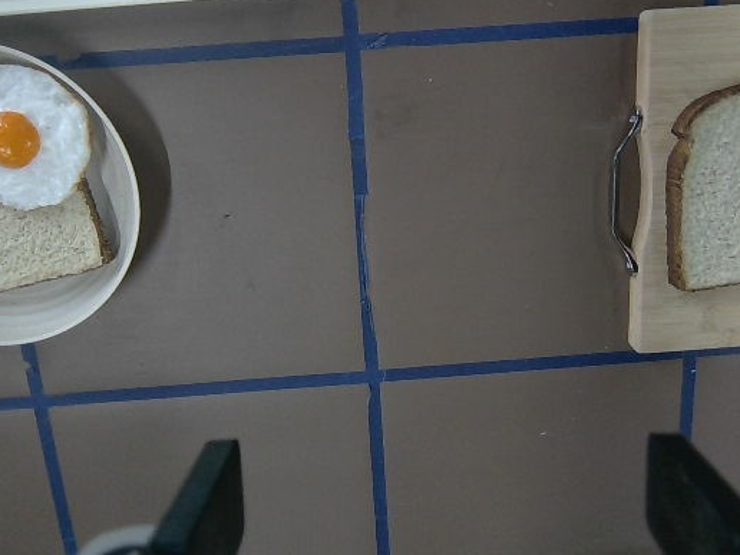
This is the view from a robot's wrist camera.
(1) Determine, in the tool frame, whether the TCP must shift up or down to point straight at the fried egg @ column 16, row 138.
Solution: up
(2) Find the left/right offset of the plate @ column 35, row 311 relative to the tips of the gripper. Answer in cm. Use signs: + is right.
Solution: -25.4
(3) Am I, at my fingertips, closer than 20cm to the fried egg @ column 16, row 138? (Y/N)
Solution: N
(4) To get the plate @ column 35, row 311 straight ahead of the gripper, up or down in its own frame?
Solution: down
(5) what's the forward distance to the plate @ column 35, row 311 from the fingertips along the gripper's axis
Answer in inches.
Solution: 11.2
